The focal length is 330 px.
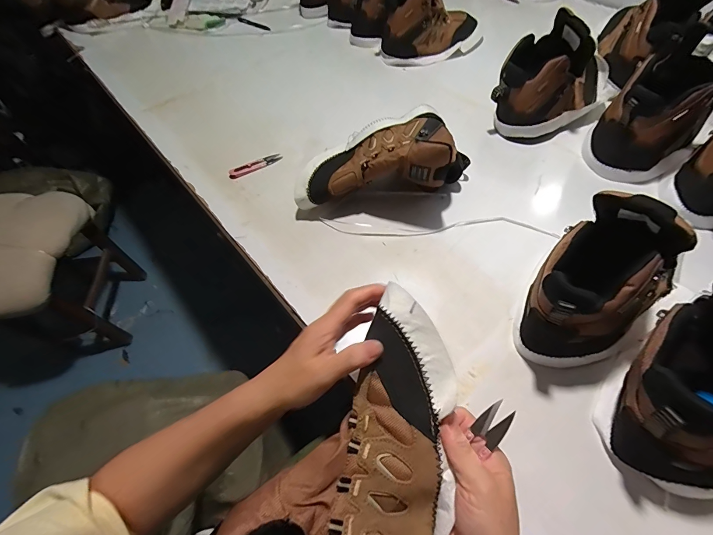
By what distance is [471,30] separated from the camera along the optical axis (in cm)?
84.6

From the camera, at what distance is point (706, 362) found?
312mm

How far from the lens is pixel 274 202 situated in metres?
0.582

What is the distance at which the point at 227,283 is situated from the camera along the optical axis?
1.382 m

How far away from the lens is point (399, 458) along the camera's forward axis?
0.837 ft

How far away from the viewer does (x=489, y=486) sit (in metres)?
0.232

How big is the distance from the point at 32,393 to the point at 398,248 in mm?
1511

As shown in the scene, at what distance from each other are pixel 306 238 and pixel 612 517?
496 millimetres

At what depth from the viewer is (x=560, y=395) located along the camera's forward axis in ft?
1.277

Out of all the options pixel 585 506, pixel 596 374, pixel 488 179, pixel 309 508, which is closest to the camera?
pixel 309 508

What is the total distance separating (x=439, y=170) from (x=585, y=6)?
3.125 ft

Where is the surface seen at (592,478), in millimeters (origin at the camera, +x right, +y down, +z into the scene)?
(244, 218, 345)

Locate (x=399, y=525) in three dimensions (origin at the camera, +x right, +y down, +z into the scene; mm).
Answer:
(33, 195, 253)

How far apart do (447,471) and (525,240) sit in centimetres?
37.1

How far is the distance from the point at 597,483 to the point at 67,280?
133.2 centimetres

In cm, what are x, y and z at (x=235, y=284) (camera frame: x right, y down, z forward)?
(-50.1, 7.1, 138.7)

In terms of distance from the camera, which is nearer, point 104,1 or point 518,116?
point 518,116

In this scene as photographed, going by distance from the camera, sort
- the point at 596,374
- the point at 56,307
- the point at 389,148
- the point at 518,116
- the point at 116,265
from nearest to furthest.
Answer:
the point at 596,374 < the point at 389,148 < the point at 518,116 < the point at 56,307 < the point at 116,265

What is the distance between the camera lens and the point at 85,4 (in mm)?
1010

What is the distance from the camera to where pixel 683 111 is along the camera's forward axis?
484mm

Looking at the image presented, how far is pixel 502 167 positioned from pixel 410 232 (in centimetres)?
29.2

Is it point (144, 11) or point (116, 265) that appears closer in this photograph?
point (144, 11)

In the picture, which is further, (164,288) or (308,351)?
(164,288)
